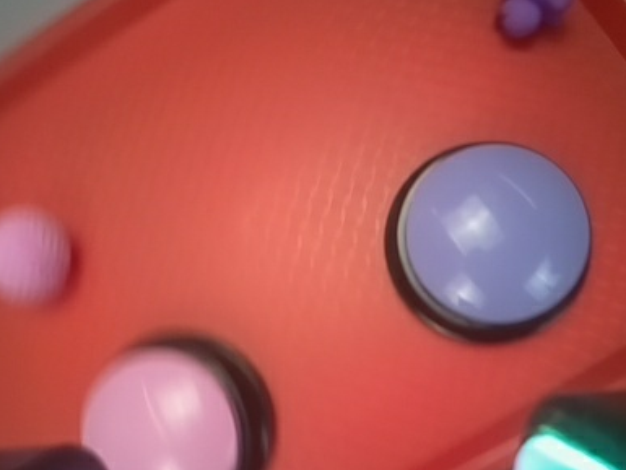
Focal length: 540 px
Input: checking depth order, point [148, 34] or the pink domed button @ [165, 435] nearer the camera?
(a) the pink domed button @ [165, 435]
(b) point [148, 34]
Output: a
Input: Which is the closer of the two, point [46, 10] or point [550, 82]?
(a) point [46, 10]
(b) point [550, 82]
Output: b
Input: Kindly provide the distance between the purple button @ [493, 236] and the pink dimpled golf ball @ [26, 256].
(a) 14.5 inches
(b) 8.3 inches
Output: b
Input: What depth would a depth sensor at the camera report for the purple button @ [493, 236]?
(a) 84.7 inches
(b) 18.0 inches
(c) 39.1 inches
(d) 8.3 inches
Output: d
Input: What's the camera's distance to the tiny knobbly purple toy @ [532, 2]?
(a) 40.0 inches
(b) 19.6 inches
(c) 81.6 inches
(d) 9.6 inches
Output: d
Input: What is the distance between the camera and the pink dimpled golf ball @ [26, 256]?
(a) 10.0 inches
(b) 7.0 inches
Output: a
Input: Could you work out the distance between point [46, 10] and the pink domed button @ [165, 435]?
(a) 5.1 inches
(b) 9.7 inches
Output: b
